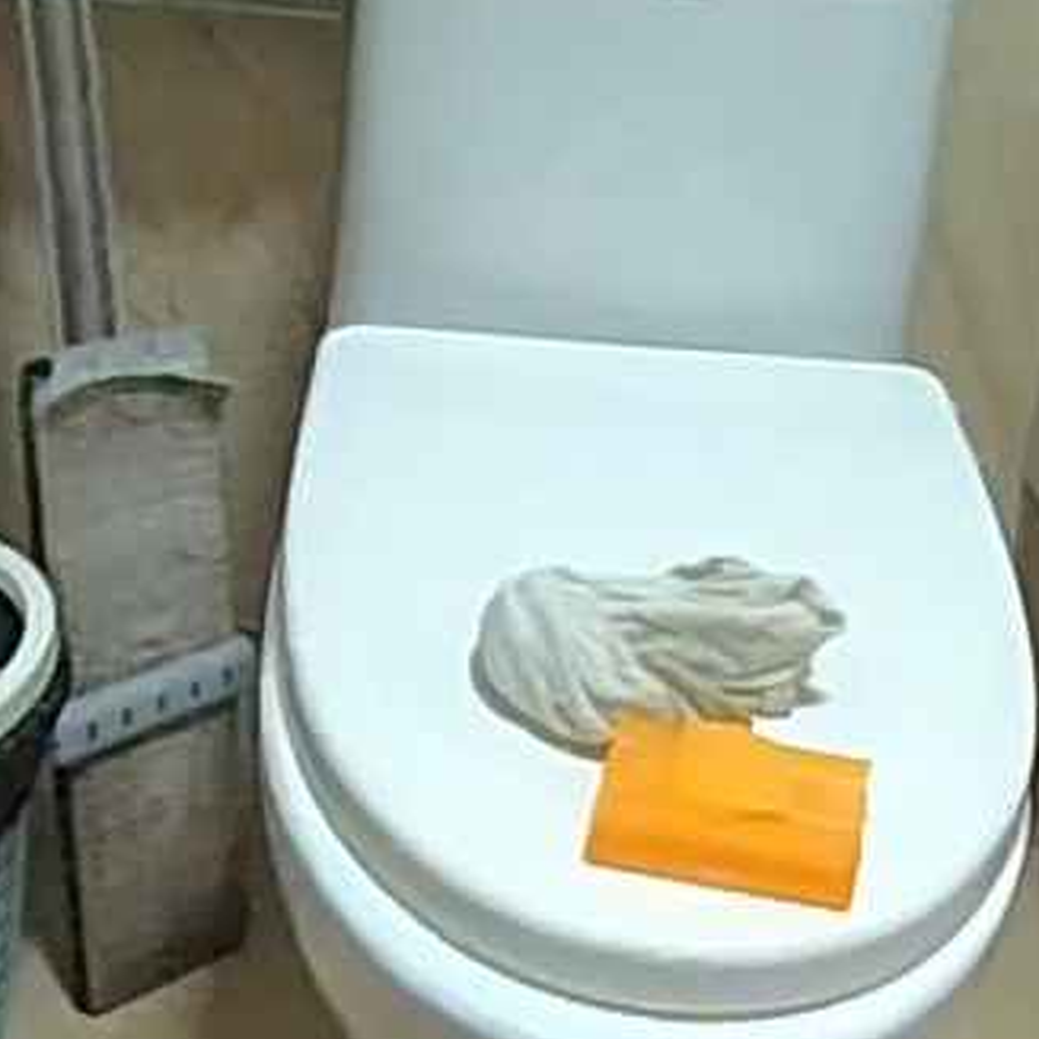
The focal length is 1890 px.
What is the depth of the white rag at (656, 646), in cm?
78.3
